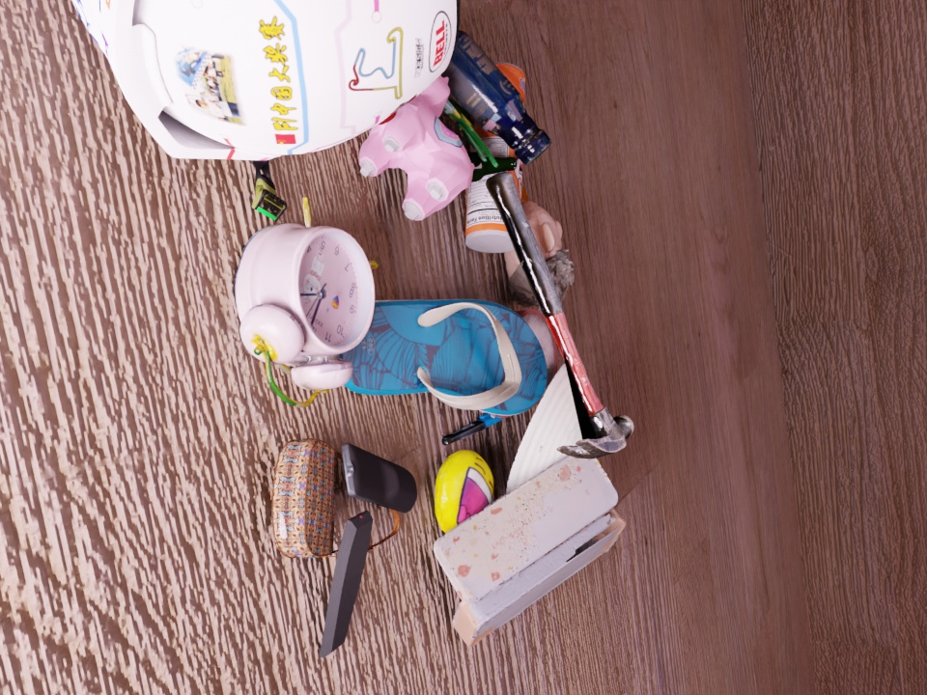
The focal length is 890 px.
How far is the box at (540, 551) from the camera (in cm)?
94.4
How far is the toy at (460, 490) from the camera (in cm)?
92.8
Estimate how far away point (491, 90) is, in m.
0.940
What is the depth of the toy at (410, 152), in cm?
86.8
